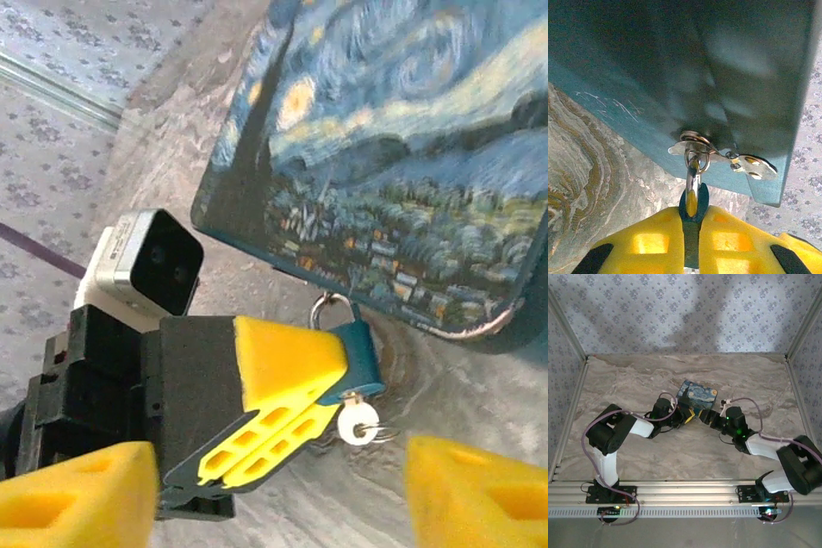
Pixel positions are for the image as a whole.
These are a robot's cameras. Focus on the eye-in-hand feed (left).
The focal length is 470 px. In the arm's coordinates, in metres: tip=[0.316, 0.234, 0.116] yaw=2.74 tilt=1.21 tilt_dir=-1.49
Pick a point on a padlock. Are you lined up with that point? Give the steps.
Padlock: at (360, 358)
Spot straight below the gripper: (361, 471)
Gap right in the picture ≈ -0.023 m
Gap up in the picture ≈ 0.041 m
Picture right, in the arm's axes = (cos(yaw), sin(yaw)) = (cos(2.74), sin(2.74)) = (-0.920, 0.391)
Picture up, in the arm's axes = (-sin(yaw), cos(yaw)) = (-0.391, -0.920)
Move = gap right × picture right + gap up × picture up = -0.023 × (-0.920, 0.391) + 0.041 × (-0.391, -0.920) = (0.005, -0.047) m
New position = tip + move = (0.316, 0.234) + (0.005, -0.047) = (0.321, 0.187) m
Distance to move = √(0.005² + (-0.047)²) = 0.047 m
Lined up (within 0.02 m)? 0.047 ≥ 0.02, so no
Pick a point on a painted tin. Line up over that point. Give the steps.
Painted tin: at (429, 155)
Spot straight below the gripper: (361, 471)
Gap right in the picture ≈ 0.034 m
Gap up in the picture ≈ 0.070 m
Picture right, in the arm's axes = (cos(yaw), sin(yaw)) = (cos(2.74), sin(2.74)) = (-0.920, 0.391)
Picture up, in the arm's axes = (-sin(yaw), cos(yaw)) = (-0.391, -0.920)
Move = gap right × picture right + gap up × picture up = 0.034 × (-0.920, 0.391) + 0.070 × (-0.391, -0.920) = (-0.059, -0.051) m
New position = tip + move = (0.316, 0.234) + (-0.059, -0.051) = (0.257, 0.183) m
Distance to move = √((-0.059)² + (-0.051)²) = 0.078 m
Lined up before the move (within 0.02 m)? 0.078 ≥ 0.02, so no
